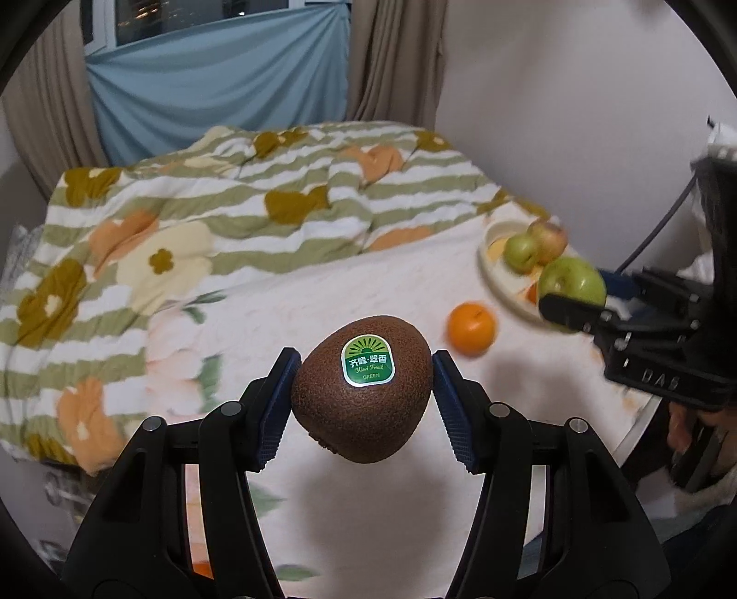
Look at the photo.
The scene depth at the apple seen at column 570, row 281 is 5.7 inches.
The 3D distance between the spot at column 414, row 237 and the cloth-covered table seen at column 295, row 304 comes to 15.1 inches.
The spot at column 541, row 259 and the spot at column 390, row 447 sit about 15.9 inches from each other.
The cloth-covered table seen at column 295, row 304 is more remote from the camera than the brown kiwi seen at column 364, row 406 by 9.6 inches.
